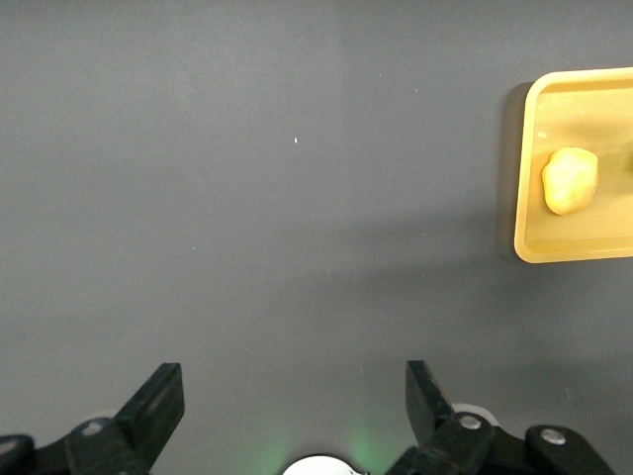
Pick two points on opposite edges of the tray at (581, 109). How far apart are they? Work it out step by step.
Physical size ≈ 26.4 cm
Edge pixels: (573, 71), (573, 259)
Apparent size = 259 − 71 = 188 px
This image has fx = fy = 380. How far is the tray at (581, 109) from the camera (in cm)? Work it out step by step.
Depth = focal length × physical size ÷ apparent size = 380 × 26.4 ÷ 188 = 53.4 cm
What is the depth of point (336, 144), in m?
0.538
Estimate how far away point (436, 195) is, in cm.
56.2
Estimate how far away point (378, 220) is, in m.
0.569
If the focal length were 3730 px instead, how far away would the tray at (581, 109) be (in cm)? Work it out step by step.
Depth = focal length × physical size ÷ apparent size = 3730 × 26.4 ÷ 188 = 523.8 cm
